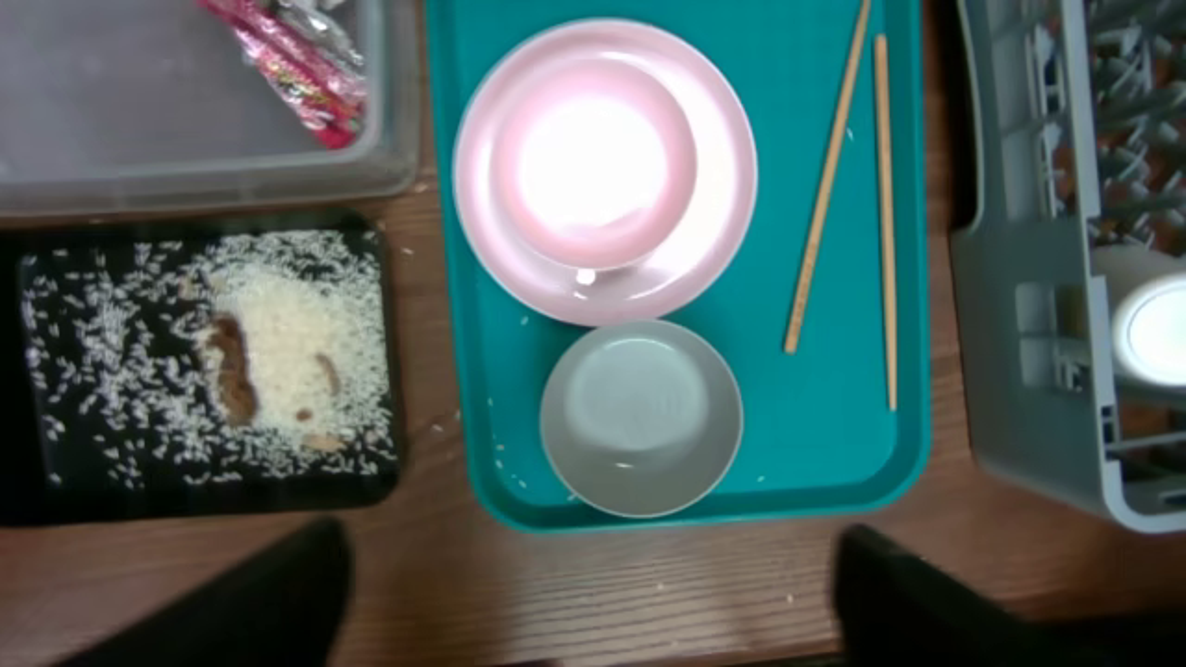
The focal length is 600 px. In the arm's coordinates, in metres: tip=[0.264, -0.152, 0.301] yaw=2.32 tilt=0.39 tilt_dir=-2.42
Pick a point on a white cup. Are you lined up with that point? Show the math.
White cup: at (1142, 275)
Spot straight below the gripper: (589, 357)
Error right in the image ≈ 0.283 m
Error up in the image ≈ 0.052 m
Image right, in the arm's axes = (cos(yaw), sin(yaw)) = (cos(2.32), sin(2.32)) = (-0.681, 0.732)
Image up, in the arm's axes = (-sin(yaw), cos(yaw)) = (-0.732, -0.681)
Move = error right × image right + error up × image up = 0.283 × (-0.681, 0.732) + 0.052 × (-0.732, -0.681) = (-0.231, 0.172) m
Target = tip + move = (0.264, -0.152) + (-0.231, 0.172) = (0.033, 0.020) m
Distance to move = √((-0.231)² + 0.172²) = 0.288 m
Lined up (within 0.02 m)? 0.288 ≥ 0.02, so no
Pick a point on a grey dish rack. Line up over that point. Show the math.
Grey dish rack: at (1060, 95)
Spot straight below the gripper: (589, 357)
Error right in the image ≈ 0.235 m
Error up in the image ≈ 0.141 m
Image right, in the arm's axes = (cos(yaw), sin(yaw)) = (cos(2.32), sin(2.32)) = (-0.681, 0.732)
Image up, in the arm's axes = (-sin(yaw), cos(yaw)) = (-0.732, -0.681)
Move = error right × image right + error up × image up = 0.235 × (-0.681, 0.732) + 0.141 × (-0.732, -0.681) = (-0.263, 0.076) m
Target = tip + move = (0.264, -0.152) + (-0.263, 0.076) = (0.001, -0.076) m
Distance to move = √((-0.263)² + 0.076²) = 0.274 m
Already lined up (within 0.02 m)? 0.274 ≥ 0.02, so no
